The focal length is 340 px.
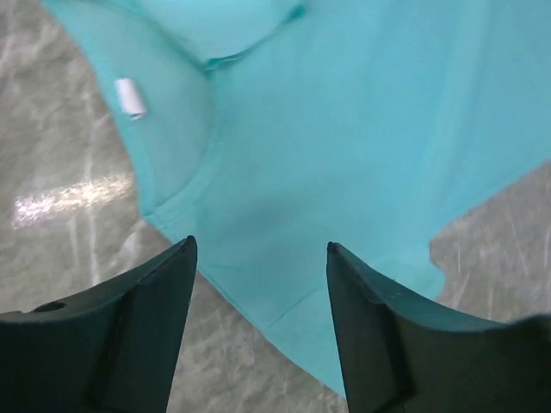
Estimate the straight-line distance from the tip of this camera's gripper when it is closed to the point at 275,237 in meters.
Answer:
0.147

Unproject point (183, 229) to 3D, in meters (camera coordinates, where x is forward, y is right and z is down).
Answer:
(0.270, -0.072, 0.017)

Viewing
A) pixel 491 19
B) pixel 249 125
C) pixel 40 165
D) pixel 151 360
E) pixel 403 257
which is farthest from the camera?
pixel 491 19

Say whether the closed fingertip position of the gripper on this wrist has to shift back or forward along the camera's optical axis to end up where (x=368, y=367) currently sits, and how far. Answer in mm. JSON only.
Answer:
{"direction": "back", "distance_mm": 64}

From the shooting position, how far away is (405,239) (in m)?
0.343

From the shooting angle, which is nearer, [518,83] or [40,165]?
[40,165]

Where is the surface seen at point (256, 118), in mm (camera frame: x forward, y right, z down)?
(289, -16, -78)

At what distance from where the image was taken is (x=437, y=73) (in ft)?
1.168

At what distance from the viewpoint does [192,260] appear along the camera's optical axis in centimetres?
14.6

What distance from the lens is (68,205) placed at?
0.245 m

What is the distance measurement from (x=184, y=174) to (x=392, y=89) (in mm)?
219

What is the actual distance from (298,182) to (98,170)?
6.37 inches

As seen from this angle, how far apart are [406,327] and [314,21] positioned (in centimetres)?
31.1

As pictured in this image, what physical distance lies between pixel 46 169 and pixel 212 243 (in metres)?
0.132

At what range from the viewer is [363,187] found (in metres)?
0.325

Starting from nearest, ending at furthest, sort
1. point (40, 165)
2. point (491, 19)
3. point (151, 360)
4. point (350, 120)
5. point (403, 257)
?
point (151, 360) < point (40, 165) < point (350, 120) < point (403, 257) < point (491, 19)

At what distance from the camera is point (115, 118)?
0.255 metres

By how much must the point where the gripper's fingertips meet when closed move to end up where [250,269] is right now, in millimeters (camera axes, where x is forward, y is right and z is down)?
(139, -14, 35)

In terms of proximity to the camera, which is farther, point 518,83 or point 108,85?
point 518,83

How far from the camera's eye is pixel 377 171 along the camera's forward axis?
1.081 ft

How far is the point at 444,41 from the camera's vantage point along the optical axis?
1.183ft

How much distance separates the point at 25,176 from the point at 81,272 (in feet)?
0.257

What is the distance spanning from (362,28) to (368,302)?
31.5 cm

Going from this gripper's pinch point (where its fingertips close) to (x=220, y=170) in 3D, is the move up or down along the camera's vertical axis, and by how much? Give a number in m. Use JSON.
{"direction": "up", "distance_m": 0.049}

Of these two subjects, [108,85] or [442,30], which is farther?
[442,30]

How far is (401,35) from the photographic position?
13.40 inches

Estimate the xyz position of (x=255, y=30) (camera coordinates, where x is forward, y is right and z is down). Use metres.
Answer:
(0.287, -0.016, -0.153)
